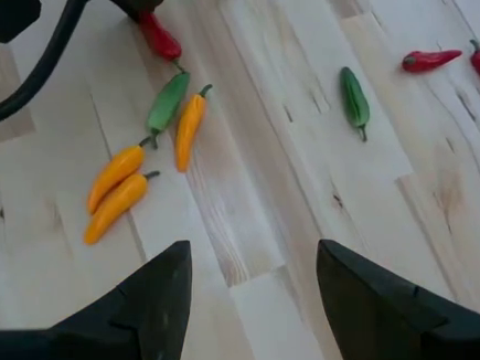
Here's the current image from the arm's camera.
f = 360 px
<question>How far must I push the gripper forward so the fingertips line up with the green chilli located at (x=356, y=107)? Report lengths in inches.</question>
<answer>7.5 inches.</answer>
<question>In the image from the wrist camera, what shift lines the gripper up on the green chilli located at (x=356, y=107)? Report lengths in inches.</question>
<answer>3.8 inches to the right, then 0.9 inches up.</answer>
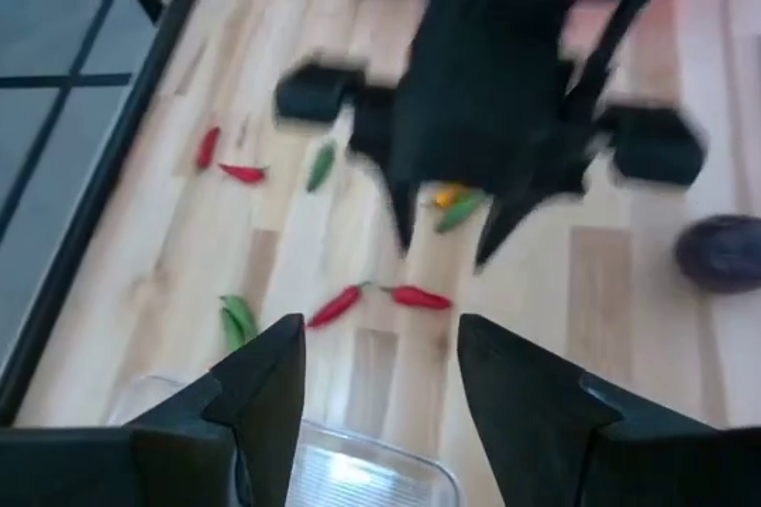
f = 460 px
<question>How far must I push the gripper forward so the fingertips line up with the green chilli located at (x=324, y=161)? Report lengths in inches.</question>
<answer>14.9 inches.</answer>
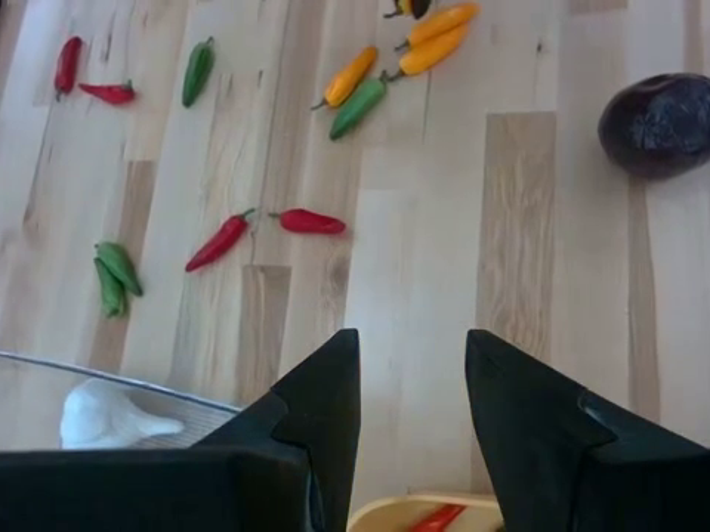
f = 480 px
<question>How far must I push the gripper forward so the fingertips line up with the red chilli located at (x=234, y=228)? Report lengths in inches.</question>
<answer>9.7 inches.</answer>
